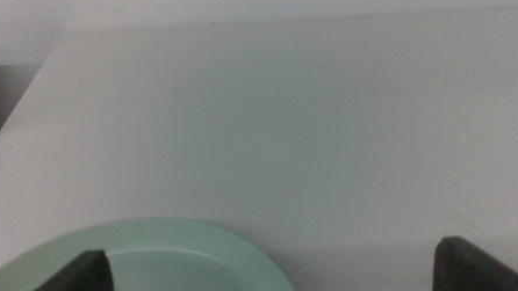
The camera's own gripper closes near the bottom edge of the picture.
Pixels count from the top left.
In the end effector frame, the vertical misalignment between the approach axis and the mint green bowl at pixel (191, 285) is 4.1 in down.
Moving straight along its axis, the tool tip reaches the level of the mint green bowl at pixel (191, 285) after 5.8 in.
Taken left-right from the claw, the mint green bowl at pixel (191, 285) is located 1.7 in to the left.
